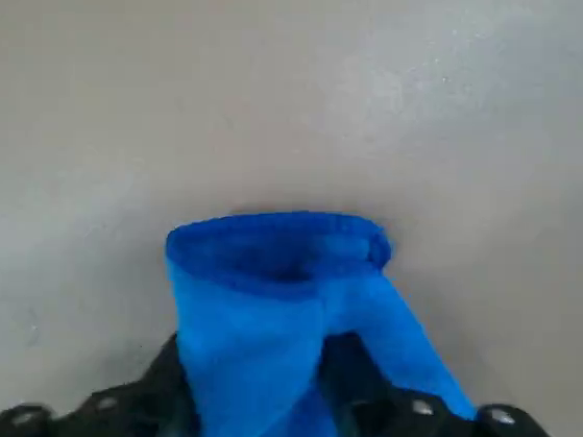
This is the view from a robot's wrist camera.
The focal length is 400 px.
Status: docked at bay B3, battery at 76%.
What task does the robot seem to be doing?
It seems to be handling a piece of cloth on or above a plain surface.
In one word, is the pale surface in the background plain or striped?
Plain
How far into the scene is the blue cloth at (256, 350), counting from the camera? A rough figure will do.
0.12 m
Is point (188, 205) nearer to the camera than point (312, 346), or the other way round?
point (312, 346)
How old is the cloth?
Can't tell from the photo.
Verify: point (302, 344) has smaller depth from the camera than point (405, 77).
yep
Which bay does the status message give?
Bay B3
Depth to point (314, 105), please. A rough figure will do.
0.15 m
